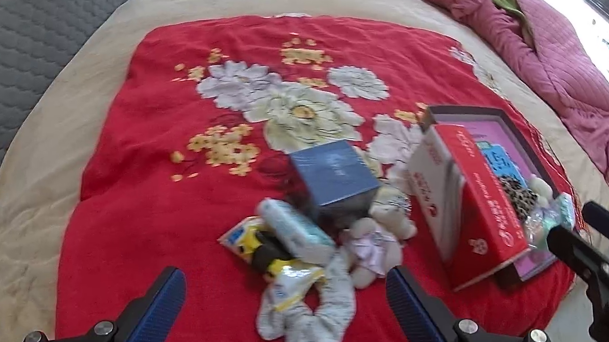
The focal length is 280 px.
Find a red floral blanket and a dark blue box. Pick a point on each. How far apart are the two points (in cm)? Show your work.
Red floral blanket: at (208, 109), depth ≈ 41.2 cm
Dark blue box: at (334, 187), depth ≈ 26.7 cm
Gap across the image ≈ 21.1 cm
Depth gap = 41.2 − 26.7 = 14.5 cm
Distance = √(gap across the image² + depth gap²) = √(21.1² + 14.5²) = 25.6 cm
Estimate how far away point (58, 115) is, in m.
0.384
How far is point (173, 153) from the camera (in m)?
0.339
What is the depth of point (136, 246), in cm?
26.6
